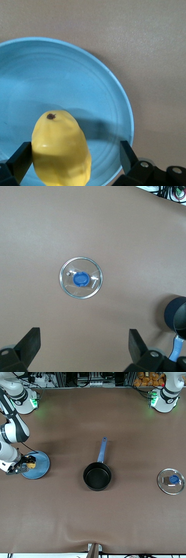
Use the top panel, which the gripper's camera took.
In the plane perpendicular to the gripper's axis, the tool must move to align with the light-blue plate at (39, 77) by 2 in left and 3 in up.
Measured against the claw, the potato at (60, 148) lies left.
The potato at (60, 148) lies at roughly 5 in from the camera.
